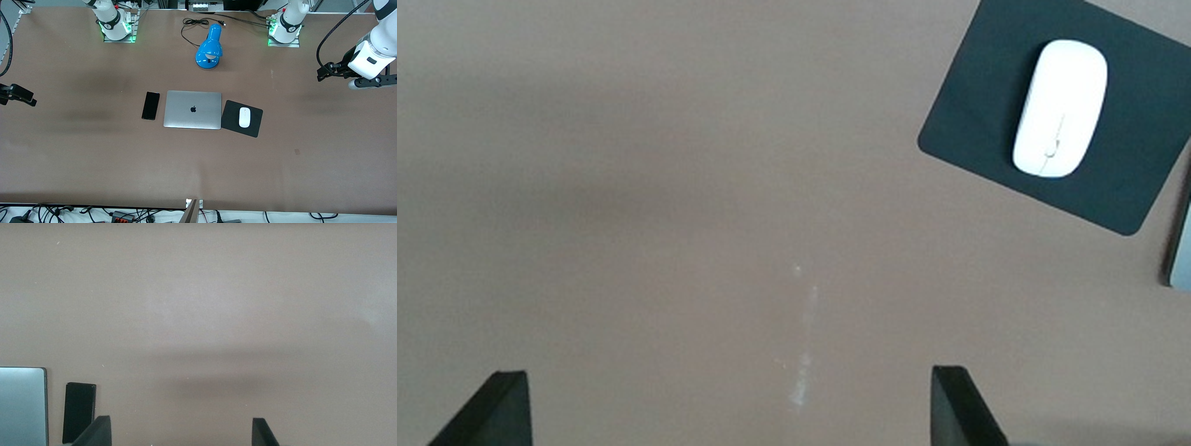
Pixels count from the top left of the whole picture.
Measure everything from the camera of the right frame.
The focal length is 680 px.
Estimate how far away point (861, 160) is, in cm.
56.8
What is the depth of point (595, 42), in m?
0.554
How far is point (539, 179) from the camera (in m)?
0.579
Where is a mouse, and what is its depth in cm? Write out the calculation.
Pixel: (1062, 105)
Opposite edges: (1043, 178), (1079, 43)
Span in pixels = sqrt((1079 - 1043)**2 + (178 - 43)**2) = 140 px
Physical span ~ 11.1 cm
Distance from the camera = focal length * physical span / span in pixels = 680 * 11.1 / 140 = 53.9 cm
